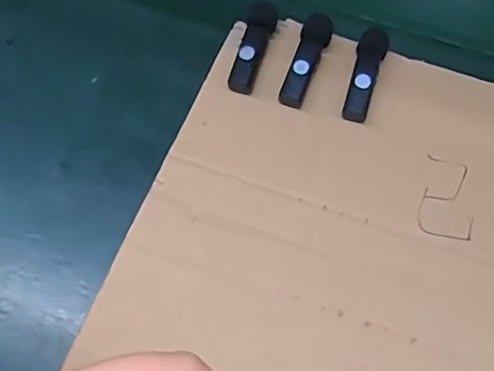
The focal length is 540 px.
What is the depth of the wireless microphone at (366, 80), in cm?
34.8
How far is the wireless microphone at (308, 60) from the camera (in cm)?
35.1
